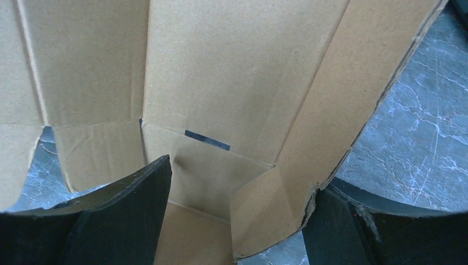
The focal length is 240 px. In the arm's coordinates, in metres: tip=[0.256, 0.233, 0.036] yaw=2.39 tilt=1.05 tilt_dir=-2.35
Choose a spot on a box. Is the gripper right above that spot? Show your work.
Box: pixel (252, 80)
Where the gripper would land: (230, 160)
Error right in the picture ≈ 0.011 m
Error up in the picture ≈ 0.041 m
Picture right, in the arm's axes = (cos(yaw), sin(yaw)) = (cos(2.39), sin(2.39)) = (-0.731, 0.683)
Picture up, in the arm's axes = (-sin(yaw), cos(yaw)) = (-0.683, -0.731)
Move = error right · picture right + error up · picture up = 0.011 · (-0.731, 0.683) + 0.041 · (-0.683, -0.731) = (-0.036, -0.022) m
Target = tip + move = (0.256, 0.233) + (-0.036, -0.022) = (0.220, 0.211) m
Length of the move = √((-0.036)² + (-0.022)²) = 0.042 m
Lined up (within 0.02 m)? 0.042 ≥ 0.02, so no
